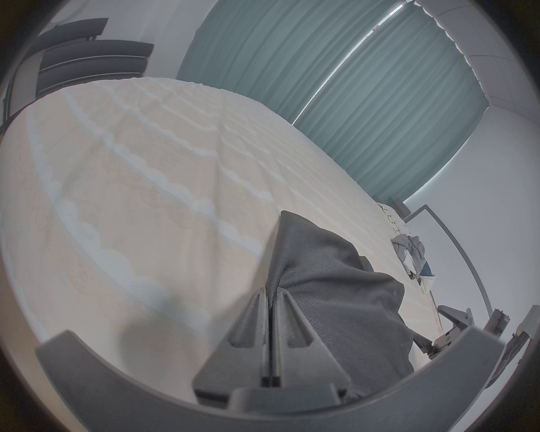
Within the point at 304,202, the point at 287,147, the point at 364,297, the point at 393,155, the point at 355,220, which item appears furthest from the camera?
the point at 393,155

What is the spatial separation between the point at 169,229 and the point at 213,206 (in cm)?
4.6

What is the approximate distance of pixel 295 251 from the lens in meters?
0.141

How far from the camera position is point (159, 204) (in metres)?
0.098

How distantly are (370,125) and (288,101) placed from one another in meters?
0.883

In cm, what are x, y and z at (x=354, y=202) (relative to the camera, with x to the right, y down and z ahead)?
(34.8, -5.7, 54.3)

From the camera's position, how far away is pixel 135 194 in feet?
0.288

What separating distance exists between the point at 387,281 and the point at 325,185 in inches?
11.59

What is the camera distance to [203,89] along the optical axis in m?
0.387

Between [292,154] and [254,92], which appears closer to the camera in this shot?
[292,154]

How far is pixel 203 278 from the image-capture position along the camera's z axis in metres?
0.090

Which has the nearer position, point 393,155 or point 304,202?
point 304,202

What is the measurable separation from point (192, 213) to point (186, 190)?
0.026 metres

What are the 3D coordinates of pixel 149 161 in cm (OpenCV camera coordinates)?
(-11.6, -5.3, 11.1)

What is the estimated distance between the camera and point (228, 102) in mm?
436

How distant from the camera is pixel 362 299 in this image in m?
0.164

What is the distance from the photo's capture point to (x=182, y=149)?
5.84 inches

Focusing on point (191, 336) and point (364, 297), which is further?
point (364, 297)

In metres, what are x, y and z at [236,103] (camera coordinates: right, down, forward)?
(-0.135, -0.468, 0.504)

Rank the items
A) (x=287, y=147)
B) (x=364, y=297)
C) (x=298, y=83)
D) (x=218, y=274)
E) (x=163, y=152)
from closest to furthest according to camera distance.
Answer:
(x=218, y=274)
(x=163, y=152)
(x=364, y=297)
(x=287, y=147)
(x=298, y=83)

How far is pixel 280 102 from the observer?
1.274m

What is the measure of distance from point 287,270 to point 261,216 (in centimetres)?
6.7

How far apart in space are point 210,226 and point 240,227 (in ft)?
0.099
